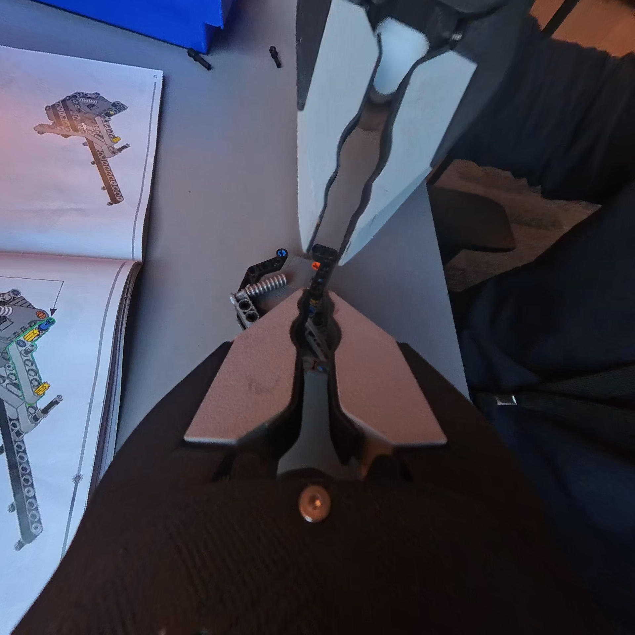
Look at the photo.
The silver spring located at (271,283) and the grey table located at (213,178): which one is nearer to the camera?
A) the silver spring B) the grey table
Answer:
A
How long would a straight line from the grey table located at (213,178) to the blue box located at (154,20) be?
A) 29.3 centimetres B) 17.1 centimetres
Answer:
B
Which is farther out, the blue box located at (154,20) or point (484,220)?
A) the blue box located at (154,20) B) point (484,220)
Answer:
B
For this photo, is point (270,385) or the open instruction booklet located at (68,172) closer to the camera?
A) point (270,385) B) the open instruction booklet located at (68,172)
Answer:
A
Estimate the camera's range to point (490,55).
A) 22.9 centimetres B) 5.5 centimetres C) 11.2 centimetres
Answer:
C
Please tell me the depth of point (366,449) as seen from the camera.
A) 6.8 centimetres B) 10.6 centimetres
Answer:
A
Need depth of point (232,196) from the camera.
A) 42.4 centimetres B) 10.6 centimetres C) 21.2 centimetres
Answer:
C
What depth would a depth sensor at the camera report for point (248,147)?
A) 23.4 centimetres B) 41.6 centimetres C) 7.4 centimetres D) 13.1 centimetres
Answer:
A
